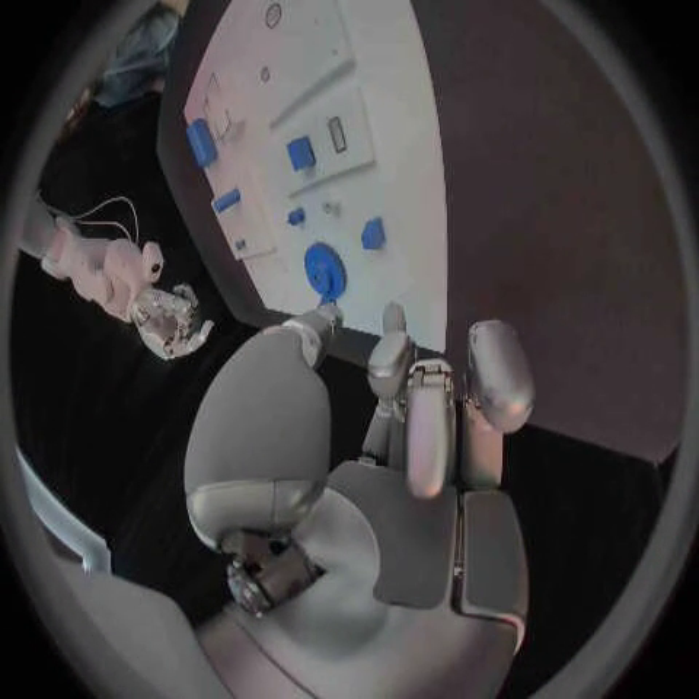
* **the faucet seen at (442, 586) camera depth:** not in view
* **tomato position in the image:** not visible
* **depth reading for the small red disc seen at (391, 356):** no small red disc visible
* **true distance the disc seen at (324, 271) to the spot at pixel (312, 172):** 8.8 centimetres
